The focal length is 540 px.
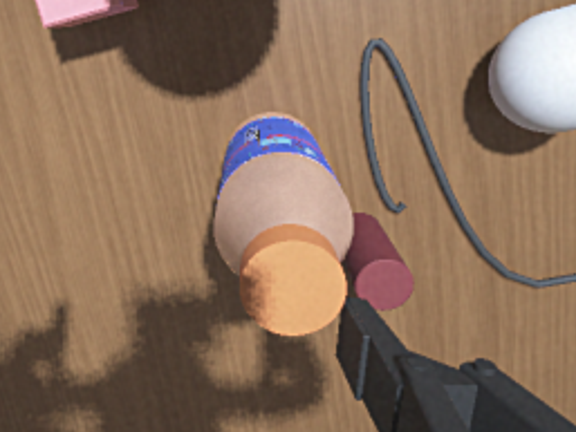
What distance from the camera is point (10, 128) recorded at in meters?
0.281

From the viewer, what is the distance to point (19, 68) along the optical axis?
271 mm

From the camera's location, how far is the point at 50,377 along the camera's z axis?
1.113 ft

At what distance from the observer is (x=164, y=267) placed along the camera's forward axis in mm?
319

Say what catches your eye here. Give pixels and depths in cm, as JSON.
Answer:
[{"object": "bottle", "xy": [285, 198], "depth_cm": 17.8}, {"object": "cylinder", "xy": [377, 265], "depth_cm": 25.8}]
